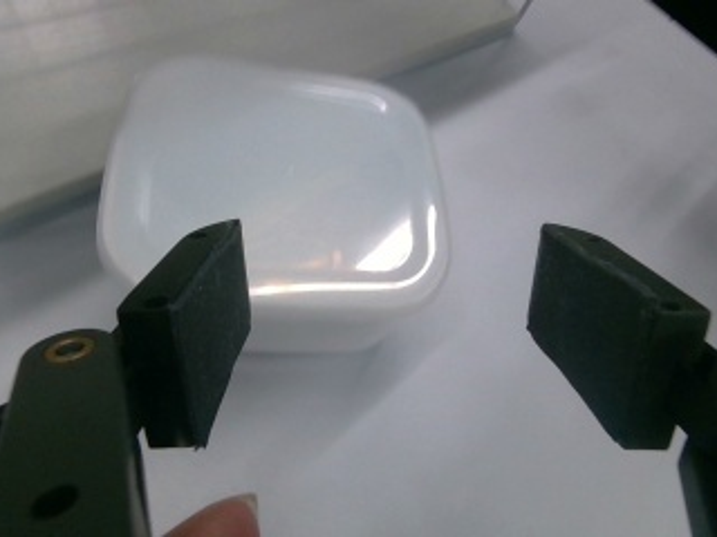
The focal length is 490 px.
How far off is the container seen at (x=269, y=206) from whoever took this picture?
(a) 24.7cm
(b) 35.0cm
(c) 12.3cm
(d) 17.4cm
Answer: (d) 17.4cm
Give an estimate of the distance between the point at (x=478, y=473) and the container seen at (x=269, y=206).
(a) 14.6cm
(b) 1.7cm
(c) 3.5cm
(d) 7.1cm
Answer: (a) 14.6cm
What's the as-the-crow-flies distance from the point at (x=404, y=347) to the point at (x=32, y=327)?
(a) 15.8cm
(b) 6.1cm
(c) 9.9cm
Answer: (a) 15.8cm
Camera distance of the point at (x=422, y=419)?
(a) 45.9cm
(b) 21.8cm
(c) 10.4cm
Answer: (b) 21.8cm
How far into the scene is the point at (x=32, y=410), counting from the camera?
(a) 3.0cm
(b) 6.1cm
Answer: (b) 6.1cm
